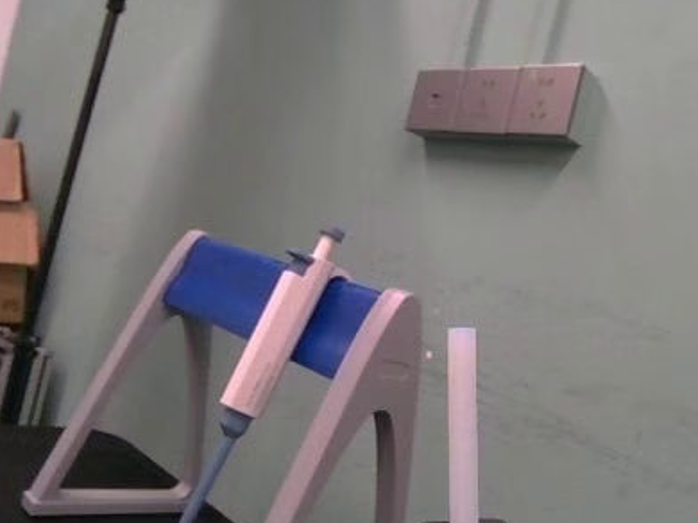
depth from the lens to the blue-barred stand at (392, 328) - 45.6 centimetres
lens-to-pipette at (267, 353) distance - 48.7 centimetres
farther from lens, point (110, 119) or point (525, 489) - point (110, 119)
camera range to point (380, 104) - 107.6 centimetres
